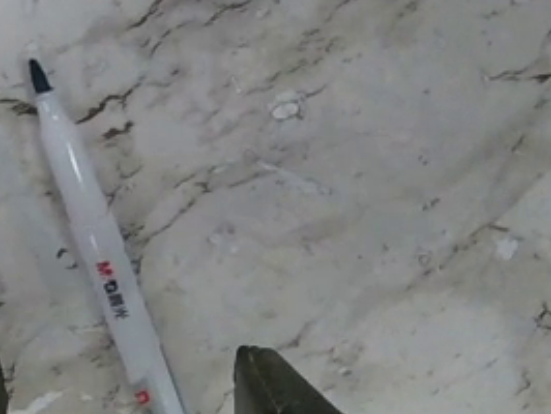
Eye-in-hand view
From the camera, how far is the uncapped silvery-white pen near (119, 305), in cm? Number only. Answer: 18.0
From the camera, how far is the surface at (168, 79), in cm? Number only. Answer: 17.7
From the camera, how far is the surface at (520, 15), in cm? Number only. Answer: 19.8
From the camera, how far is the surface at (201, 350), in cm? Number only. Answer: 20.2
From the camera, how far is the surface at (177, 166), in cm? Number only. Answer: 18.4
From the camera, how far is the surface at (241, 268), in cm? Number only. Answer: 19.7
